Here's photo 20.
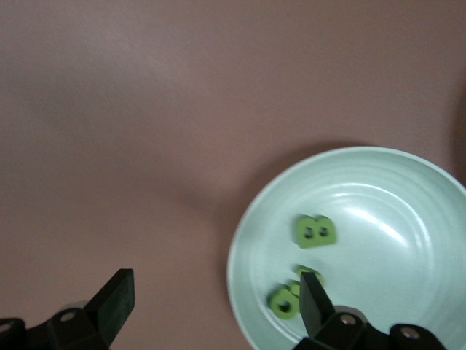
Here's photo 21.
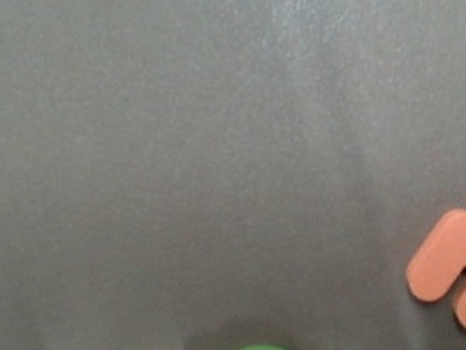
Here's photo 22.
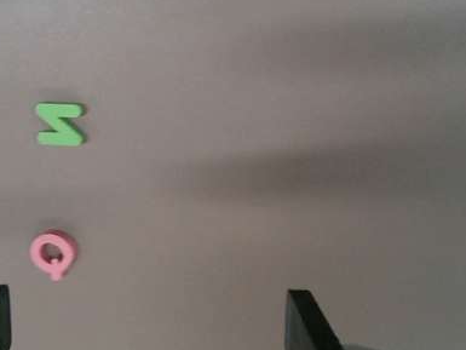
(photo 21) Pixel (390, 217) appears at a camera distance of 14 cm.
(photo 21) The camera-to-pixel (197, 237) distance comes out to 14 cm.
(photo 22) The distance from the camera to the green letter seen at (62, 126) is 31 cm.
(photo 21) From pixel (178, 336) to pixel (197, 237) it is 2 cm.
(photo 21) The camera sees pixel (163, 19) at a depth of 14 cm.
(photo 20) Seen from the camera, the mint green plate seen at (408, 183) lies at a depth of 21 cm.
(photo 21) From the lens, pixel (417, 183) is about 14 cm away.
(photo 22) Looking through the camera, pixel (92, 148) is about 32 cm away.
